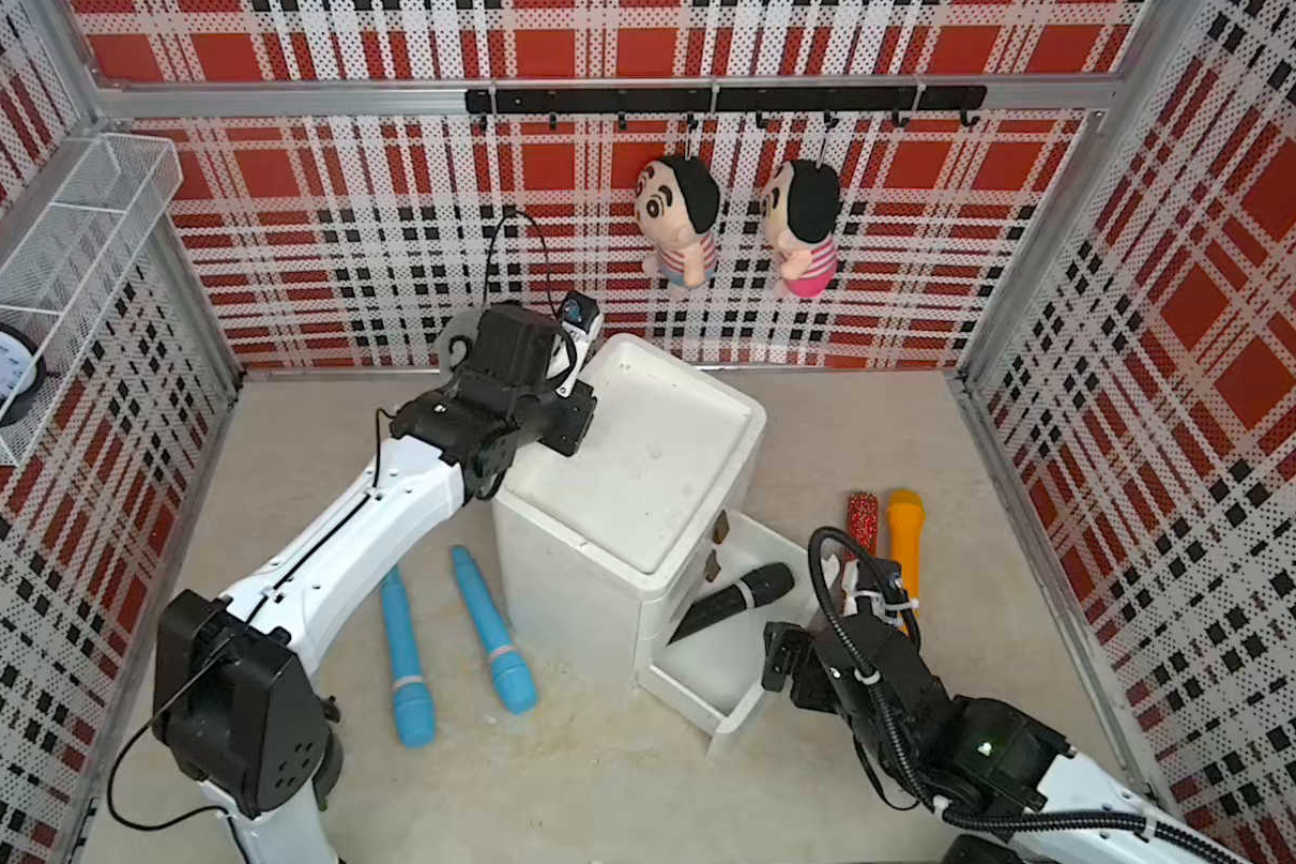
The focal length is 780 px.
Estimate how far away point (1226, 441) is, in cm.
80.0
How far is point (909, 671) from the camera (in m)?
0.581
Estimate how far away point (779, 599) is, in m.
0.948
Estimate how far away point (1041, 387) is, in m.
1.113
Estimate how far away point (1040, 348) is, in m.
1.118
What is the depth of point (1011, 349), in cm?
118.7
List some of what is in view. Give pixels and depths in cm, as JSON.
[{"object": "plush doll pink shorts", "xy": [803, 200], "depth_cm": 94.4}, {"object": "plush doll blue shorts", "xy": [677, 203], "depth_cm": 93.0}]
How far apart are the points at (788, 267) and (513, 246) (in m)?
0.382
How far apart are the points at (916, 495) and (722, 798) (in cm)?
49.7
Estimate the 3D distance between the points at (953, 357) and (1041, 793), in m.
0.888
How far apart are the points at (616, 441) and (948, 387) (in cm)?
67.1
